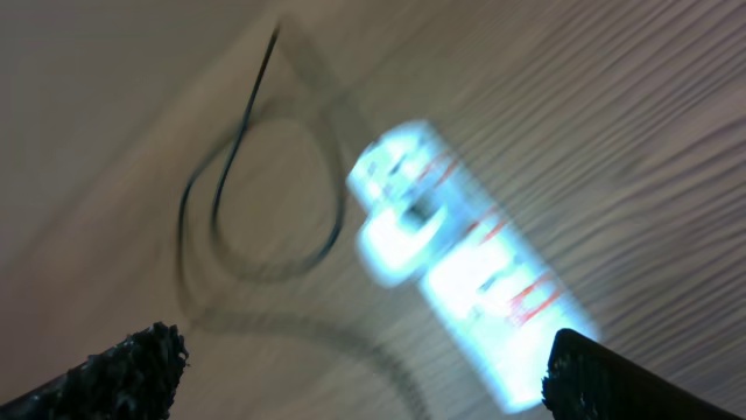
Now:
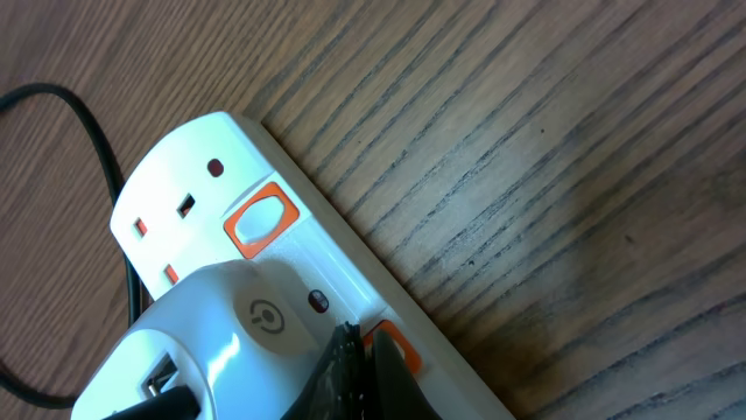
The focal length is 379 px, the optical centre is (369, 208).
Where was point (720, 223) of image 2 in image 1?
[605, 197]
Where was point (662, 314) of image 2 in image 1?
[584, 229]
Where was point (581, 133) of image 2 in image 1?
[560, 162]
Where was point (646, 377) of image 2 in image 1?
[576, 252]
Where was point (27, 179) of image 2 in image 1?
[268, 160]
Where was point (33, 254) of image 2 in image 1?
[263, 200]
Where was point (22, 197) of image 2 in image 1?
[262, 169]
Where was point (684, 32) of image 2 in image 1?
[597, 131]
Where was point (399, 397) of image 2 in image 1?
on the gripper
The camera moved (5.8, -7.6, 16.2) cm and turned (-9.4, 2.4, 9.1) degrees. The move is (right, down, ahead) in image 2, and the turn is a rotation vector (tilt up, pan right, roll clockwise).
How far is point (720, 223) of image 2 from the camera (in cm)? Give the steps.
In image 1: (605, 197)
Lens distortion: small
Corrected for the turn = (605, 197) rotated by (9.4, -2.4, -9.1) degrees = (580, 99)
Disparity in x = 580 - 720 = -140 px
Pixels from centre = 580 - 369 = 211 px
Depth = (focal length × move right - pixels from centre × move ahead) / disparity = (379 × 5.8 - 211 × 16.2) / (-140) = (2198.2 - 3418.2) / (-140) = -1220 / (-140) = 8.7 cm
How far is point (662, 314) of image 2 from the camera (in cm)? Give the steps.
In image 1: (584, 229)
Lens distortion: small
Corrected for the turn = (584, 229) rotated by (9.4, -2.4, -9.1) degrees = (562, 134)
Disparity in y = 134 - 314 = -180 px
Pixels from centre = 134 - 208 = -74 px
Depth = (focal length × move down - pixels from centre × move ahead) / disparity = (379 × (-7.6) - (-74) × 16.2) / (-180) = (-2880.4 - (-1198.8)) / (-180) = -1681.6 / (-180) = 9.3 cm
